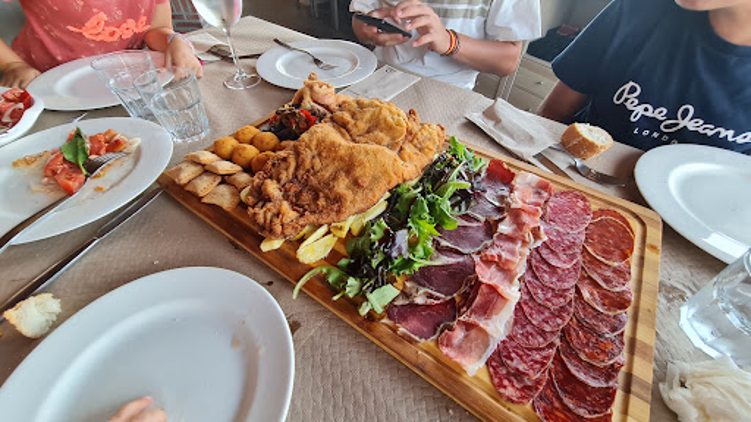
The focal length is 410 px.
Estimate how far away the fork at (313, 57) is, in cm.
82.5
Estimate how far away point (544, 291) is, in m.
0.479
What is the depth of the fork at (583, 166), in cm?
61.9
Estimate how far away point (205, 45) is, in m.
0.899
